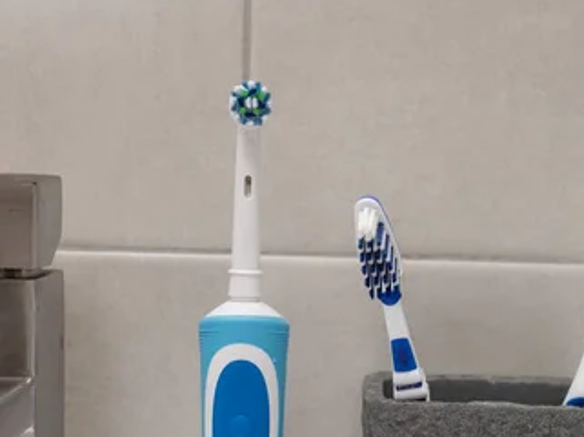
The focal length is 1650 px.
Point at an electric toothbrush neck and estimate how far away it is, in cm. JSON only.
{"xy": [246, 219], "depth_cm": 59.6}
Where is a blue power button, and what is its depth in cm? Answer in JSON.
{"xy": [241, 426], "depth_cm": 58.6}
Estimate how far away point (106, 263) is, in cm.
65.5
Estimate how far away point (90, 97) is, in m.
0.65
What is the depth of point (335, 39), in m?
0.65
